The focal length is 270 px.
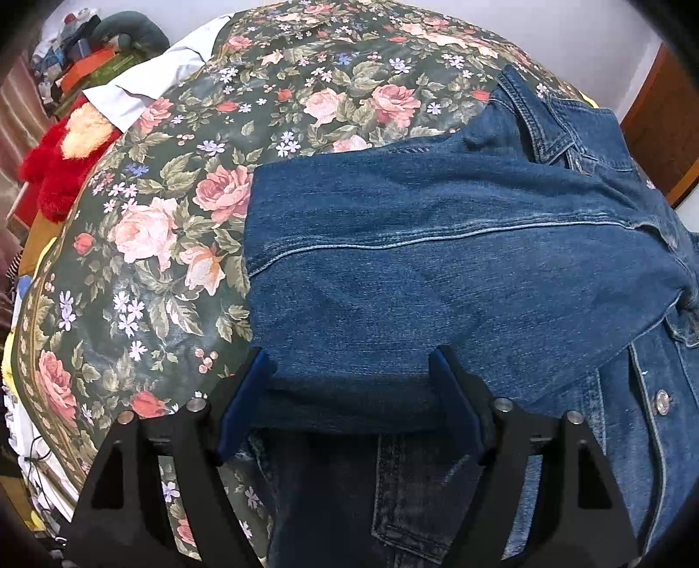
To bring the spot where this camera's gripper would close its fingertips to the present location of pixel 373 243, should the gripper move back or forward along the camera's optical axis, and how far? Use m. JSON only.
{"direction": "forward", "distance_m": 0.024}

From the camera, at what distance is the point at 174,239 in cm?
16.0

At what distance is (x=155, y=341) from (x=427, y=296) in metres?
0.17

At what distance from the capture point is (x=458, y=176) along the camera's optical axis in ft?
0.56

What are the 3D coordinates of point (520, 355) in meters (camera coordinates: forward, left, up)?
(0.106, -0.081, -0.035)

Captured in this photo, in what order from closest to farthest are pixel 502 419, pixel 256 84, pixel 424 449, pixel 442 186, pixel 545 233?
1. pixel 502 419
2. pixel 424 449
3. pixel 545 233
4. pixel 442 186
5. pixel 256 84

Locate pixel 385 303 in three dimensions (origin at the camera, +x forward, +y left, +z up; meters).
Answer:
(0.136, -0.018, -0.011)

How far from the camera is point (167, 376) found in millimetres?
131

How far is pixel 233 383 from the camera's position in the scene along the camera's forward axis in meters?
0.08

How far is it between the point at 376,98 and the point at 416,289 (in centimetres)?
19.9

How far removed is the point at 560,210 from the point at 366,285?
0.15m

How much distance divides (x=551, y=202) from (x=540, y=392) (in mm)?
133

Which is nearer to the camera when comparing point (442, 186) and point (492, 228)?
point (492, 228)

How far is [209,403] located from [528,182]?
0.754 ft

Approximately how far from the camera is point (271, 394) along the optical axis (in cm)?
11.8

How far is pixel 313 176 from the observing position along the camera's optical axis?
18.0cm

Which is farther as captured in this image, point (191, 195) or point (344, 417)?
point (191, 195)

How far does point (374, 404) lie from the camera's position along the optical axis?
110 mm

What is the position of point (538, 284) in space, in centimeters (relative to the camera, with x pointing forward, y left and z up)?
(12.1, -10.4, -0.1)

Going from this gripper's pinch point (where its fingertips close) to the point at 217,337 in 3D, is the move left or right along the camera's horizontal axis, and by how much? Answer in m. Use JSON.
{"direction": "left", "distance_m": 0.084}

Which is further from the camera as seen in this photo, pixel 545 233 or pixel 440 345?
pixel 545 233

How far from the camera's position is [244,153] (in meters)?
0.21

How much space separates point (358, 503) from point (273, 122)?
11.90 inches

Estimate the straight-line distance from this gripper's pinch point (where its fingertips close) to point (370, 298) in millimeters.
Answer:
30

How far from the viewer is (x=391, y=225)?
159 mm

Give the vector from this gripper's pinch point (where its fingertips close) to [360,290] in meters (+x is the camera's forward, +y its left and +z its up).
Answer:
(0.012, -0.006, 0.030)

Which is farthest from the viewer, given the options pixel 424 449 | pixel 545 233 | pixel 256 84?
pixel 256 84
